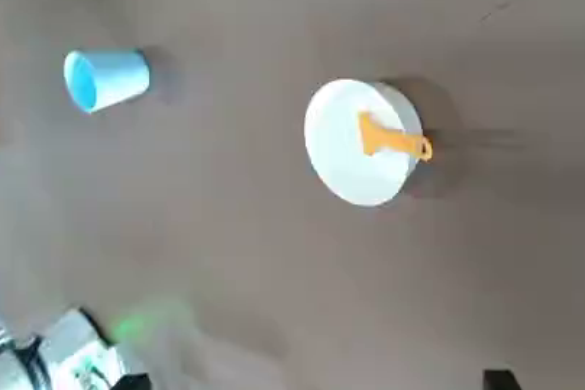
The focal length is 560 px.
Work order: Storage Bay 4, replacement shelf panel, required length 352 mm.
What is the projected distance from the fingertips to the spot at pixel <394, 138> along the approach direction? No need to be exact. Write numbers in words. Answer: Thirty-four centimetres
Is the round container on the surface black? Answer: No, it is white.
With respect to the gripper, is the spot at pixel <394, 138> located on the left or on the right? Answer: Right
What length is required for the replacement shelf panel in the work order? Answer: The required length is 352 mm.
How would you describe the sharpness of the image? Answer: The image is rather soft and lacks fine detail.
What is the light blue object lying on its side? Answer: A cup
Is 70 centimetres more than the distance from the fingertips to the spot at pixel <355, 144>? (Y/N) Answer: Y
